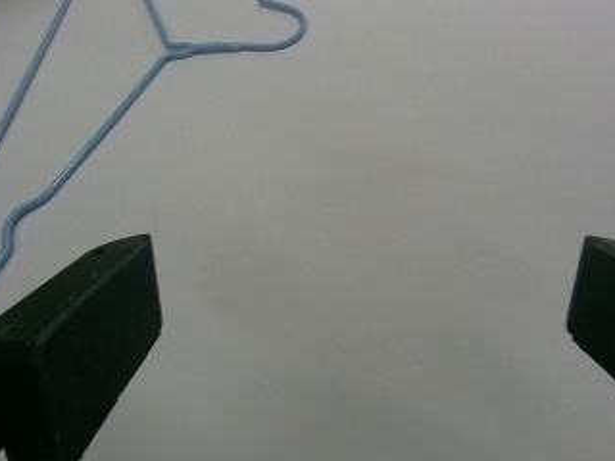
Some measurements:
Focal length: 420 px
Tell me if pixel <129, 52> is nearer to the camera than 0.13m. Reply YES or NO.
NO

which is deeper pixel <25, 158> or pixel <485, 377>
Pixel <25, 158>

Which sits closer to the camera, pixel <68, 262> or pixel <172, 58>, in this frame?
Pixel <68, 262>

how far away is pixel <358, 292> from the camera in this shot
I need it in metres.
0.195m

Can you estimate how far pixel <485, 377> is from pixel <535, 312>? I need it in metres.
0.038m

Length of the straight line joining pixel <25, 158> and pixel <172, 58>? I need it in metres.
0.116m

